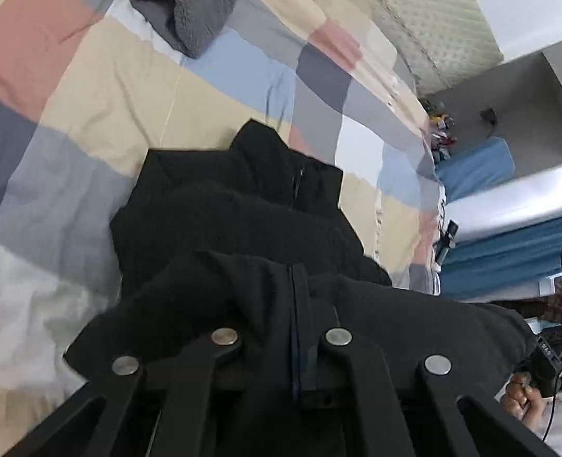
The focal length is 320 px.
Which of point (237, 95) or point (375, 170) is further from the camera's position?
point (375, 170)

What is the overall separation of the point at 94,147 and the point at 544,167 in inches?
70.20

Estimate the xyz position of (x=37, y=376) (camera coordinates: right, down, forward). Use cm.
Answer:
(-25.6, 16.9, 24.2)

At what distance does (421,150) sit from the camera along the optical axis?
1.088 meters

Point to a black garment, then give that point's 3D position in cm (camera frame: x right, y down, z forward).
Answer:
(230,223), at (-5.0, -0.4, 32.0)

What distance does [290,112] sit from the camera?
0.624 m

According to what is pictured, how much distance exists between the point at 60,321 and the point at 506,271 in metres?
2.396

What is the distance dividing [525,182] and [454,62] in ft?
2.362

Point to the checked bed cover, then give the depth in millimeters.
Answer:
(22,96), 273 millimeters

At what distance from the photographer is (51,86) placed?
0.303m

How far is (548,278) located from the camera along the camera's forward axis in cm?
162.8

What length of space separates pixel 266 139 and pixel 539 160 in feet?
5.059

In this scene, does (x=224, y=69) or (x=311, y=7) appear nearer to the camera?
(x=224, y=69)

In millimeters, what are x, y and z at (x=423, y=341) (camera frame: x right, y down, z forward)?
(59, 49, 120)

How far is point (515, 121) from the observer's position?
1.356m

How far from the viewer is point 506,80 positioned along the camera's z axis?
3.961ft

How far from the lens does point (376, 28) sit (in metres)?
0.948

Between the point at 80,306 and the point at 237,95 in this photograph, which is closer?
the point at 80,306

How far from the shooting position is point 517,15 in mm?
915
